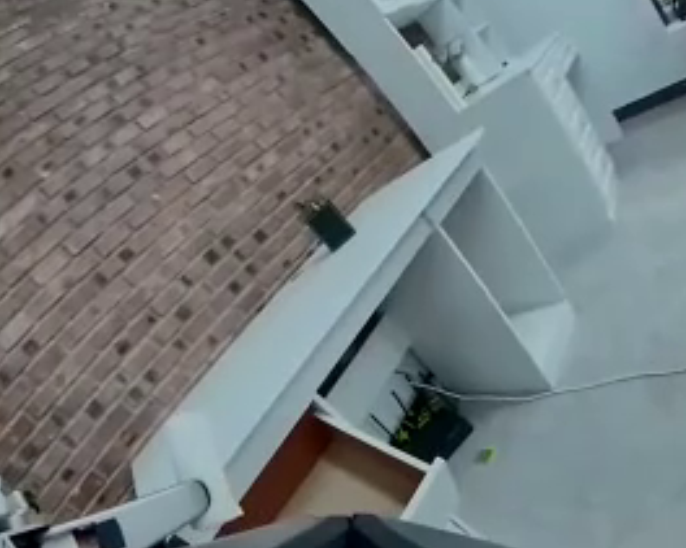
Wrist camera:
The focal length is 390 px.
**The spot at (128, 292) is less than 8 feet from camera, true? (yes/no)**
Yes

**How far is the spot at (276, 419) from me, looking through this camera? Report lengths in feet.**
2.0

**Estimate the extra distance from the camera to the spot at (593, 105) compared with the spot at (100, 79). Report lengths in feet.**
2.8

